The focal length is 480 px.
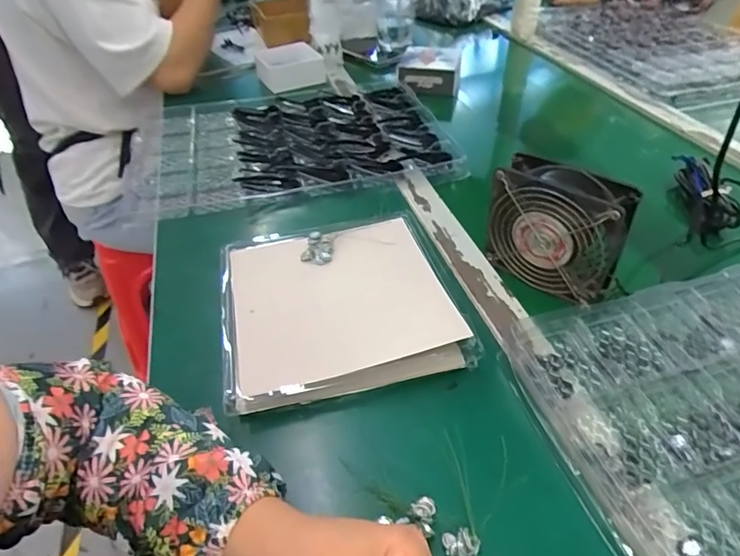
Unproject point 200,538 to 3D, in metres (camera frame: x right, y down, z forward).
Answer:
(-0.088, 0.135, 0.250)

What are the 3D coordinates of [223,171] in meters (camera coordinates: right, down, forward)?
(-0.208, -0.152, 0.686)

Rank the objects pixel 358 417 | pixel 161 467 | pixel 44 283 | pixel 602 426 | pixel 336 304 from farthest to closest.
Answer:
1. pixel 44 283
2. pixel 336 304
3. pixel 358 417
4. pixel 602 426
5. pixel 161 467

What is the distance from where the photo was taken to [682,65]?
0.848 m

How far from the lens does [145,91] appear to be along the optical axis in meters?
0.885

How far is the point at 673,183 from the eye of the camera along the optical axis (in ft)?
2.107

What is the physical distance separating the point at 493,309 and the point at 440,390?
113 mm

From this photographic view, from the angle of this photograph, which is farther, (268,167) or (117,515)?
(268,167)

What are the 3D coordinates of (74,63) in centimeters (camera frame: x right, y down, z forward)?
(-52.7, -38.2, 85.9)

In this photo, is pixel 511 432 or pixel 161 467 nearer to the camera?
pixel 161 467

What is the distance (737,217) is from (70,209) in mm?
1154

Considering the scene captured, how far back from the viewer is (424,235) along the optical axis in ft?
1.769

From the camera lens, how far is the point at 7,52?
858 mm

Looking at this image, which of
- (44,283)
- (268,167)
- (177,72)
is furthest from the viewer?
(44,283)

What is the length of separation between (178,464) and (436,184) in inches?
19.00

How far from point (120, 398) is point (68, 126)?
84.0cm

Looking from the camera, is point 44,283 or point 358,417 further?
point 44,283

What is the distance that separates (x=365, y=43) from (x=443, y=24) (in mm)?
271

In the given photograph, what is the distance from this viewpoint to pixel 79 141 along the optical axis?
38.04 inches

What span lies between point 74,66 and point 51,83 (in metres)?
0.063

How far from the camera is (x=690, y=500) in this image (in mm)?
307

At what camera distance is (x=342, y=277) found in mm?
486

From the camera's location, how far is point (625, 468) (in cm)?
32.3
